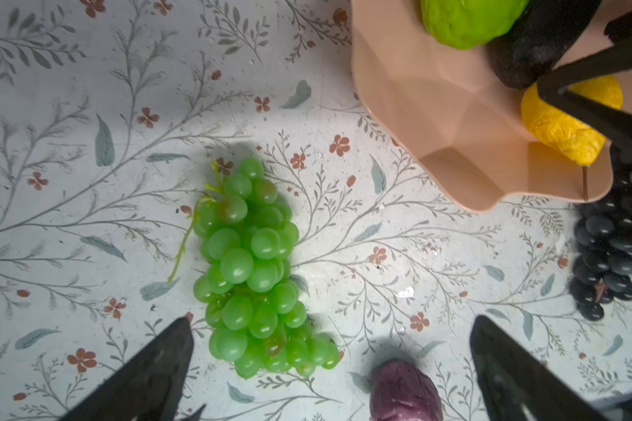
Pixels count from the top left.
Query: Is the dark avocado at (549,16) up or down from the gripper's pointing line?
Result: Up.
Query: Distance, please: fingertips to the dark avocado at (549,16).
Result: 22.4 cm.
